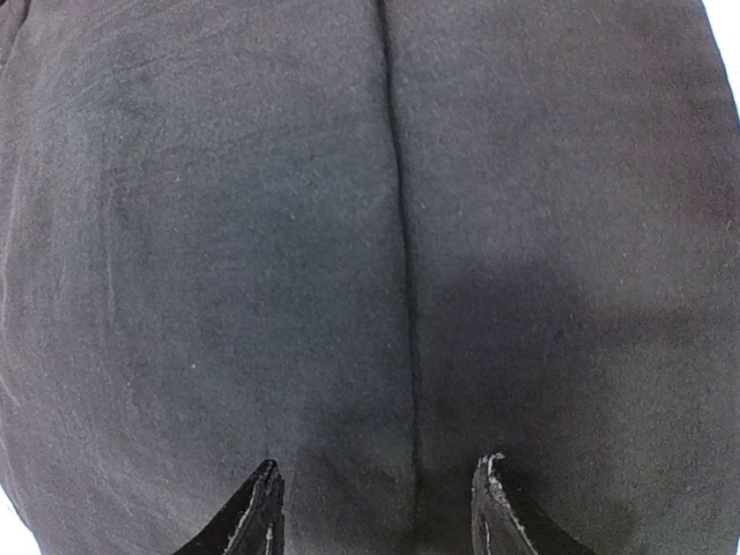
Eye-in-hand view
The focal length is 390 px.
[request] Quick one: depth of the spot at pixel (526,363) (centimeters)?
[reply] 8.9 centimeters.
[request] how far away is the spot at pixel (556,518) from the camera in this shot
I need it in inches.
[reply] 3.4 inches.
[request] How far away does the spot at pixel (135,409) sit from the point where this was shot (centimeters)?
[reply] 12.5 centimeters.
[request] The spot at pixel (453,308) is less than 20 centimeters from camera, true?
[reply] Yes.
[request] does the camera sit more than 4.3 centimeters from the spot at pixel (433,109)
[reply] Yes.
